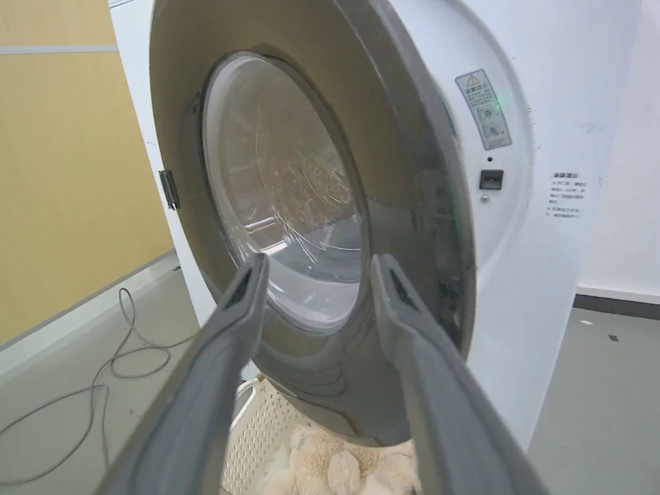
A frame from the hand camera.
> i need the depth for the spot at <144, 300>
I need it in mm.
I'd estimate 1120 millimetres.
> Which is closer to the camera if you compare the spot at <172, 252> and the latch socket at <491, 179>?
The latch socket at <491, 179>, by the look of it.
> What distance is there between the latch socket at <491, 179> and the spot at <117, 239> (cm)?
112.3 centimetres or so.
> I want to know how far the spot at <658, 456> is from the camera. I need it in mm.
Depth: 549 millimetres.
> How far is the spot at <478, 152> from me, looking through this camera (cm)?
I'd say 36.6 centimetres.
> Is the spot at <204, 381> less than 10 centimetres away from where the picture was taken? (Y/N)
Y.
